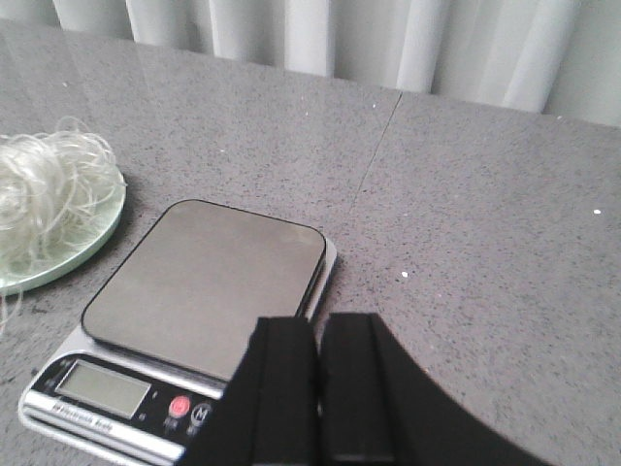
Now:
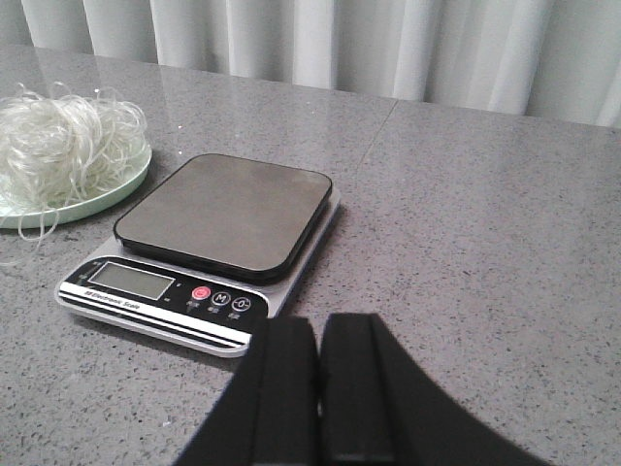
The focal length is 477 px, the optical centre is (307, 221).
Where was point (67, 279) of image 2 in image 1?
[33, 386]
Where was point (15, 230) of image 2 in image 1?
out of view
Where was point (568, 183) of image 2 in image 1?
[587, 218]
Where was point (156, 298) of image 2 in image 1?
[130, 414]
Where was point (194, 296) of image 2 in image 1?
[172, 411]
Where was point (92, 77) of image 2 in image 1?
[60, 63]
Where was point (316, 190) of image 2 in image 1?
[309, 256]
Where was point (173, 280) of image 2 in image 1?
[149, 386]
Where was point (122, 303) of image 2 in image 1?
[93, 422]
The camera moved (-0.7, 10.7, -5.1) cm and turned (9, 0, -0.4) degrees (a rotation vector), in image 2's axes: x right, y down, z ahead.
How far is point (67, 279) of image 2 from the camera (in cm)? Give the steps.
Same point in image 1: (33, 386)
Lens distortion: small
Without the rotation = (33, 386) rotated by (-9, 0, 0.4) degrees = (12, 473)
Parallax in y = 473 − 279 = 194 px
Pixels from centre = 473 − 221 = 252 px
Depth = (focal length × move down − pixels from centre × move ahead) ÷ parallax = (477 × 10.7 − 252 × (-5.1)) ÷ 194 = (5103.9 − (-1285.2)) ÷ 194 = 6389.1 ÷ 194 = 32.9 cm
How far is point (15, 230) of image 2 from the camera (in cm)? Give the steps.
Same point in image 1: out of view, so can't triangulate
Depth ≈ 40.6 cm
